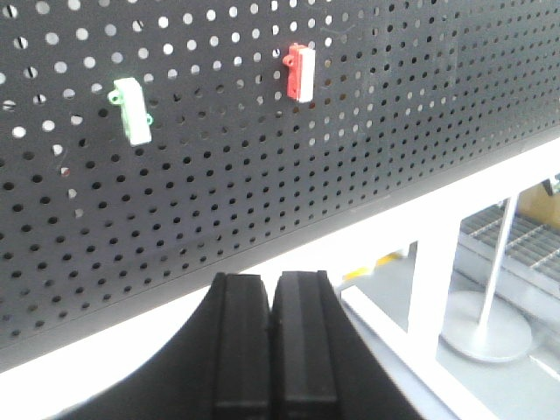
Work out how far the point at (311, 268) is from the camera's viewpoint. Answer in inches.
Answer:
Around 16.2 inches
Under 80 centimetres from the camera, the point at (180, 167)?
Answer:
Yes
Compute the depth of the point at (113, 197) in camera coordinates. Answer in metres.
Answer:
Around 0.301 metres
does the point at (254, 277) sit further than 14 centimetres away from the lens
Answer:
No
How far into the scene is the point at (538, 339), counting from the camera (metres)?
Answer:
Around 1.299 metres
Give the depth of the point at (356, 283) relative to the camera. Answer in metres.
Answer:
Around 1.556 metres
